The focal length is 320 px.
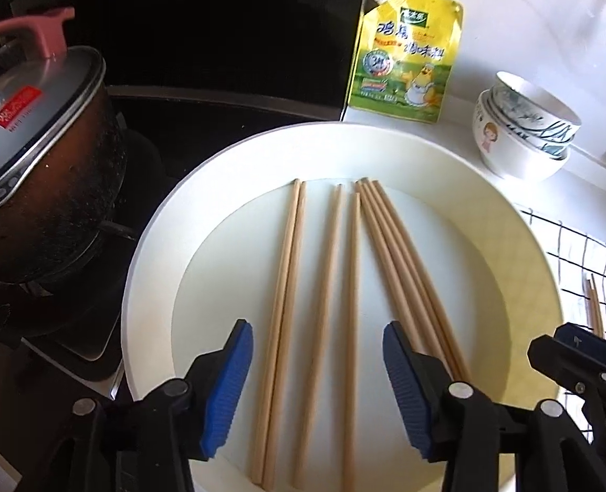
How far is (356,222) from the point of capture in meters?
0.256

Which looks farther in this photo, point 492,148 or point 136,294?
point 492,148

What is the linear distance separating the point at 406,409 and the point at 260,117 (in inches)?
14.25

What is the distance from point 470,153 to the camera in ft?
1.205

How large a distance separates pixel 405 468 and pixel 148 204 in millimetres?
267

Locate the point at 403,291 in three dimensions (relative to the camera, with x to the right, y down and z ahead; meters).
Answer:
(0.074, 0.034, 0.228)

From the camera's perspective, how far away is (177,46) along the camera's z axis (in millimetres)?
331

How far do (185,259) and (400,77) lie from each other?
32.8 cm

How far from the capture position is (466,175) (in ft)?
0.767

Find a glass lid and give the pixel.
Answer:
(3,130)

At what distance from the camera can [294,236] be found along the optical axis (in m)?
0.248

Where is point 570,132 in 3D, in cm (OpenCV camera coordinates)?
(28.3, -12.2, 23.8)

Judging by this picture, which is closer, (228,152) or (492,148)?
(228,152)

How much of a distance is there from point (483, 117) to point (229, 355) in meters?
0.356

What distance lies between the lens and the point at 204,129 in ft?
1.160

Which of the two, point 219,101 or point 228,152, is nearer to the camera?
point 228,152

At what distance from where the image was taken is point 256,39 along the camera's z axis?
1.017 ft

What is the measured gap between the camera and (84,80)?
0.148 meters
